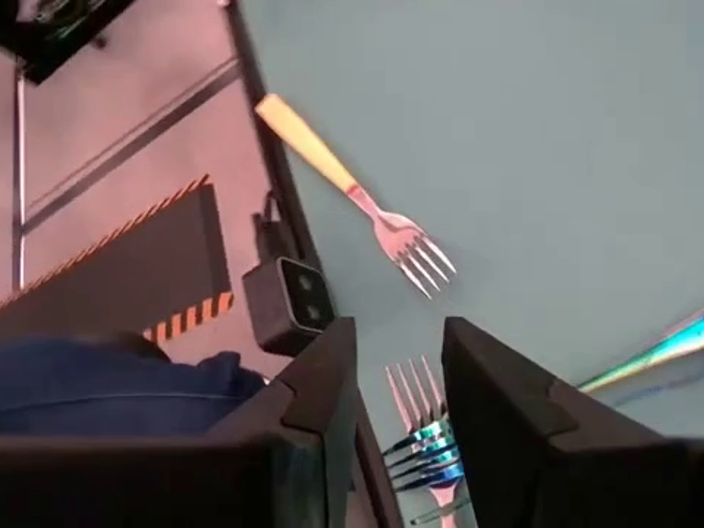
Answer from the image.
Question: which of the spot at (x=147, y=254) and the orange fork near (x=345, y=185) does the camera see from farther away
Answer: The spot at (x=147, y=254).

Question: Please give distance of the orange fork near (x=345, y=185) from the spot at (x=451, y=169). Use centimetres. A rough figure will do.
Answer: About 7 cm.

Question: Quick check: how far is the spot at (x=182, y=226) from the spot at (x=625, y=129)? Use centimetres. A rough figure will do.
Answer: About 131 cm.

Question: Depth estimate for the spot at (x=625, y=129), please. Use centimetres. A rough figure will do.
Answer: About 24 cm.

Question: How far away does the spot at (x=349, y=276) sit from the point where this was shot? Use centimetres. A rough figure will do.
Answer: About 29 cm.

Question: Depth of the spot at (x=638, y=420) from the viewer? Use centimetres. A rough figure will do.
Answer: About 20 cm.

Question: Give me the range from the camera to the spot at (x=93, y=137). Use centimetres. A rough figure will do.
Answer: About 194 cm.

